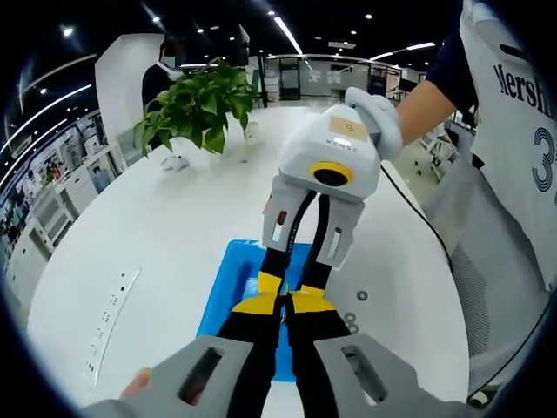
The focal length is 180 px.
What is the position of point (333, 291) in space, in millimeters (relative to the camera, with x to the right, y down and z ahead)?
(72, 112, 230)

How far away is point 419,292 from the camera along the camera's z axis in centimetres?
20.1

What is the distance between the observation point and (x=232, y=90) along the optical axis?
0.42m

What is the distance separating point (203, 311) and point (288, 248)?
16.8 centimetres

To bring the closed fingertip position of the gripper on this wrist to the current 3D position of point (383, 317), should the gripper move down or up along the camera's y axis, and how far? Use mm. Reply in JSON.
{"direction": "down", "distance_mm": 85}

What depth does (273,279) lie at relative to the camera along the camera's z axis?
14.8cm

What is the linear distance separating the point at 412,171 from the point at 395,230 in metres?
2.39

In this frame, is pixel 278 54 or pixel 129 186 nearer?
pixel 129 186

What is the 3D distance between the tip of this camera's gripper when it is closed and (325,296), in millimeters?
136

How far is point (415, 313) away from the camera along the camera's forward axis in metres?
0.18

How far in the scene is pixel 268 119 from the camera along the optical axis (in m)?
1.07

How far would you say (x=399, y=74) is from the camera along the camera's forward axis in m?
3.89

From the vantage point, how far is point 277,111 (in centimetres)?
129.5

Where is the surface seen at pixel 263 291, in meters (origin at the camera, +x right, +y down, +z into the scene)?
(-0.016, 0.069, 0.145)

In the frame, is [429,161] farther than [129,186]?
Yes

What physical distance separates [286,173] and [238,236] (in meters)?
0.21

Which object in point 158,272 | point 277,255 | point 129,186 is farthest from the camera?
point 129,186

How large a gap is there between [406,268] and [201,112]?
55.2cm

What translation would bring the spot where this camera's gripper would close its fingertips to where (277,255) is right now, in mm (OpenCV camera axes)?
(-8, -20, 37)

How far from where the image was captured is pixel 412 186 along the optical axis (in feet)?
5.75

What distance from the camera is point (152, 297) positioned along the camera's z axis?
21.8 centimetres

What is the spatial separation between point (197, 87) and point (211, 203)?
334 millimetres

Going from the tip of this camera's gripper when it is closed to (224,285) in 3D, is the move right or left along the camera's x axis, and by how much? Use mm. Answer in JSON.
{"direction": "left", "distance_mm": 75}

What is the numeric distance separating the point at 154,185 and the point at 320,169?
60.8 cm

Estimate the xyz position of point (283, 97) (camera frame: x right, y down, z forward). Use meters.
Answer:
(0.045, -3.948, 5.611)

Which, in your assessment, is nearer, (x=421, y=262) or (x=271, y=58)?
(x=421, y=262)

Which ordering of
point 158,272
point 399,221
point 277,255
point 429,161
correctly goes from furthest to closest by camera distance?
point 429,161, point 399,221, point 158,272, point 277,255
